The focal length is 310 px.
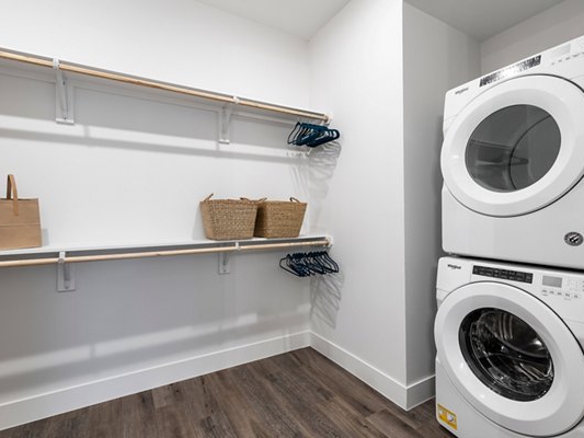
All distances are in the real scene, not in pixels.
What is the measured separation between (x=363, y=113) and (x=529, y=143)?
0.82m

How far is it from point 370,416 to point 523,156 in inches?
52.7

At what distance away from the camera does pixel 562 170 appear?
977mm

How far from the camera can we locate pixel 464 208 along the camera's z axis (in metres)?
1.26

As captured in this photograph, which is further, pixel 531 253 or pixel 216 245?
pixel 216 245

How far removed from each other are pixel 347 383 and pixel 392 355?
0.35 m

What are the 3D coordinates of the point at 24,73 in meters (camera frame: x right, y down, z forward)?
(-1.22, -0.67, 1.42)

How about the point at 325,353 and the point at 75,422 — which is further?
the point at 325,353

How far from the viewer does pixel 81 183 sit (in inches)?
61.0

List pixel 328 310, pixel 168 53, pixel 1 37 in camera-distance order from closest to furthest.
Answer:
pixel 1 37, pixel 168 53, pixel 328 310

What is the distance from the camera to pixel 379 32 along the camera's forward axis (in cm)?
163

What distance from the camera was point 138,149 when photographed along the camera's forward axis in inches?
66.1

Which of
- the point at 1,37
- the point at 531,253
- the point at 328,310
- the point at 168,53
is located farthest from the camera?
the point at 328,310

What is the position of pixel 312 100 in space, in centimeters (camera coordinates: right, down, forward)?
(15, -85, 219)

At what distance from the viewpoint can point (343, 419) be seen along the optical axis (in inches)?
56.7

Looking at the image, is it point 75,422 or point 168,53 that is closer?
point 75,422

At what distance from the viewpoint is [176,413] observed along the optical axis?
150cm

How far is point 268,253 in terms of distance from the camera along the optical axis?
2.07 metres

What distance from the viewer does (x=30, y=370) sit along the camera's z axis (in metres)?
1.45

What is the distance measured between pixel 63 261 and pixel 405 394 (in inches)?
66.3

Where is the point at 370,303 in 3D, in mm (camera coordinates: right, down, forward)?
(444, 478, 1718)

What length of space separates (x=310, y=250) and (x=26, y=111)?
169 cm

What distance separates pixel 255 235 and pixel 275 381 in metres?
0.85
